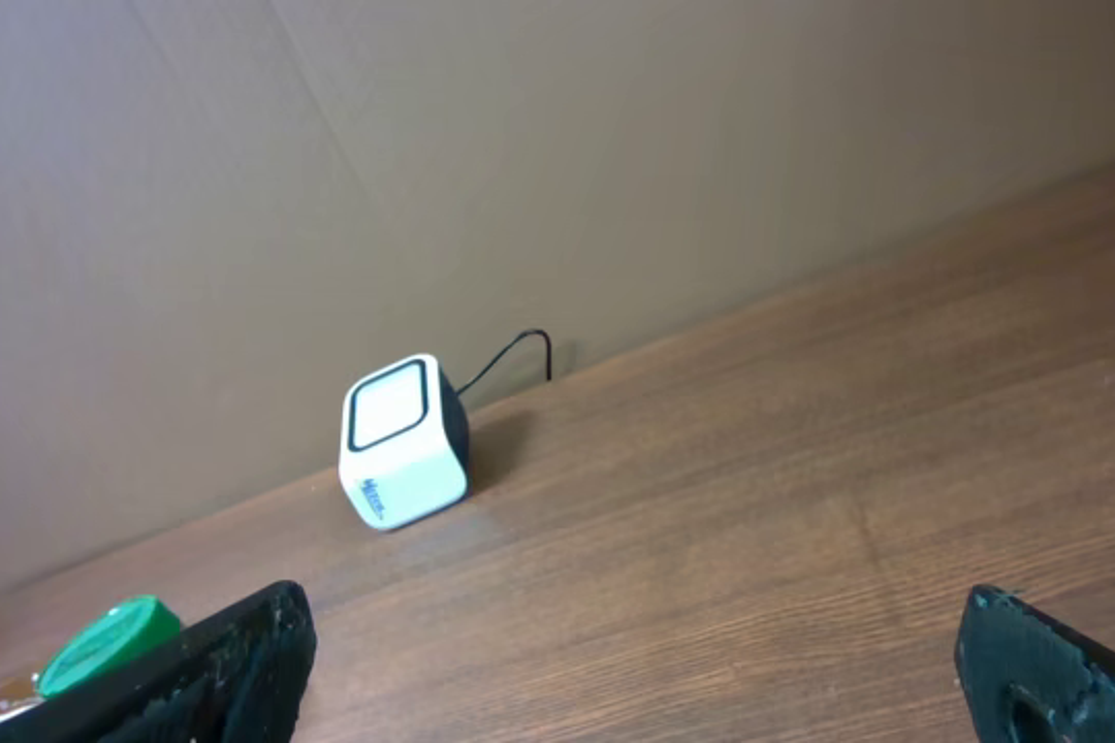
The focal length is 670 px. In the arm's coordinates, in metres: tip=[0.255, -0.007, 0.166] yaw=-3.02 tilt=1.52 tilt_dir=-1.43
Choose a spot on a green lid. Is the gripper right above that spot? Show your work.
Green lid: pixel (139, 622)
Going straight down, the gripper lands: below the image
Error right in the image ≈ -0.348 m
Error up in the image ≈ 0.197 m
Image right, in the arm's axes = (cos(yaw), sin(yaw)) = (cos(-3.02), sin(-3.02)) = (-0.993, -0.121)
Image up, in the arm's axes = (-sin(yaw), cos(yaw)) = (0.121, -0.993)
Move = error right × image right + error up × image up = -0.348 × (-0.993, -0.121) + 0.197 × (0.121, -0.993) = (0.369, -0.154) m
New position = tip + move = (0.255, -0.007) + (0.369, -0.154) = (0.624, -0.161) m
Length of the move = √(0.369² + (-0.154)²) = 0.400 m
Lined up (within 0.02 m)? 0.400 ≥ 0.02, so no
